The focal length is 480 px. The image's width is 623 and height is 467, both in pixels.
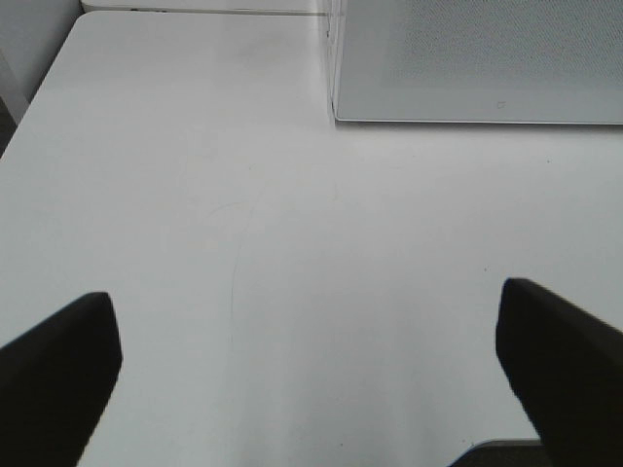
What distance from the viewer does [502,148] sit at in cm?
49.9

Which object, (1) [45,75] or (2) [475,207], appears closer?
(2) [475,207]

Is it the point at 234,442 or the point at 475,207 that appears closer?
the point at 234,442

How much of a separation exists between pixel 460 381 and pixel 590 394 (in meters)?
0.28

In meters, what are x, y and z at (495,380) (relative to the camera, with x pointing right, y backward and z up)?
(0.133, -0.346, -0.121)

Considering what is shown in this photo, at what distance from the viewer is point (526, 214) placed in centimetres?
44.3

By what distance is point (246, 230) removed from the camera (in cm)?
42.7

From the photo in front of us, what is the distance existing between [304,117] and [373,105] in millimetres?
80

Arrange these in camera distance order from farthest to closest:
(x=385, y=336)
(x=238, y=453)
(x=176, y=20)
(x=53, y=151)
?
(x=176, y=20) → (x=53, y=151) → (x=385, y=336) → (x=238, y=453)

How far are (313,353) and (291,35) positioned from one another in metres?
0.43

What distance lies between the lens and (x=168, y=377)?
342 millimetres

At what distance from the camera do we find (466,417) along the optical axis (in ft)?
1.08

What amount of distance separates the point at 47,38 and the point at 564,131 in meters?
0.61

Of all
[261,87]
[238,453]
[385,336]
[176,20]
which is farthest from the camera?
[176,20]

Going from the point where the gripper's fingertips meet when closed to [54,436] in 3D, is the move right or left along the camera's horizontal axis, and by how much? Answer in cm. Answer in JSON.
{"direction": "left", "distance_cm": 4.9}

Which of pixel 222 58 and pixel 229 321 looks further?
pixel 222 58

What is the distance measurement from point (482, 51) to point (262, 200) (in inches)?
9.68

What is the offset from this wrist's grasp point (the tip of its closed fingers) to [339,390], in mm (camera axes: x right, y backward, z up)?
(21, -218, -94)

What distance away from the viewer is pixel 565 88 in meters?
0.48

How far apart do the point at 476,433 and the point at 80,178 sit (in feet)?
1.32

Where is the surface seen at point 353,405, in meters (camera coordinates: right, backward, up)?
(0.030, -0.333, -0.133)

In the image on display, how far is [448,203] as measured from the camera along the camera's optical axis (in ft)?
1.48

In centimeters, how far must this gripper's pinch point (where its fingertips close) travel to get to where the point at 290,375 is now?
24.0

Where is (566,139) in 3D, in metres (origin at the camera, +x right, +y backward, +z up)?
(0.269, -0.509, 0.076)

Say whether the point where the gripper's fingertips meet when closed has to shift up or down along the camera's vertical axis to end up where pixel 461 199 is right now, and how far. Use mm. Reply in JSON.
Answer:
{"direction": "up", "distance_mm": 43}

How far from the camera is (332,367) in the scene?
0.35 meters

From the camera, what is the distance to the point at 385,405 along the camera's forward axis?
334 mm
